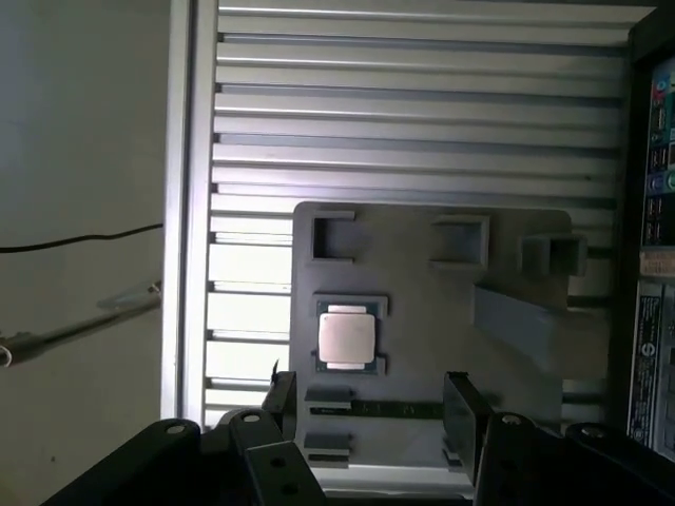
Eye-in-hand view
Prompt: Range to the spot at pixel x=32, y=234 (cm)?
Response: About 119.1cm.

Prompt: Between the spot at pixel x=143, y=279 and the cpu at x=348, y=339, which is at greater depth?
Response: I think the spot at pixel x=143, y=279.

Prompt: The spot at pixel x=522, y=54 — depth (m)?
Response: I'd estimate 0.324m.

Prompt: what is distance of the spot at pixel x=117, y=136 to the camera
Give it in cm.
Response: Around 118.0cm.

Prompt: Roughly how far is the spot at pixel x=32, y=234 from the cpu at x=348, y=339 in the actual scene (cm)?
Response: Roughly 125.8cm in a straight line.

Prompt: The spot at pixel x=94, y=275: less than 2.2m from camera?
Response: yes

